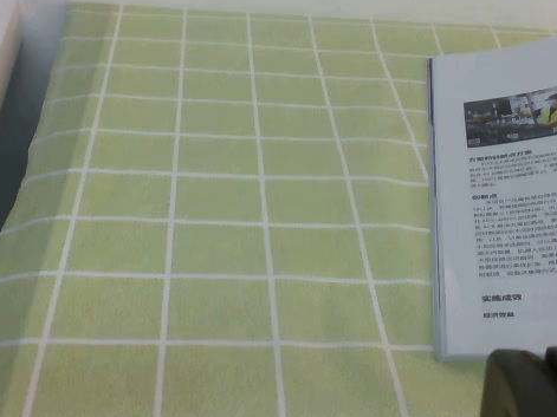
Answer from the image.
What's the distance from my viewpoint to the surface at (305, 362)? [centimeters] 33
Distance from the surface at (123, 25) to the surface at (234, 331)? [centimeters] 33
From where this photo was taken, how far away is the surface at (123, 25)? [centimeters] 57
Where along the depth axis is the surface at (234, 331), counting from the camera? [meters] 0.34
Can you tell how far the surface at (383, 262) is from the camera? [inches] 15
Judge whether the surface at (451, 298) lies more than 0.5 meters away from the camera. No
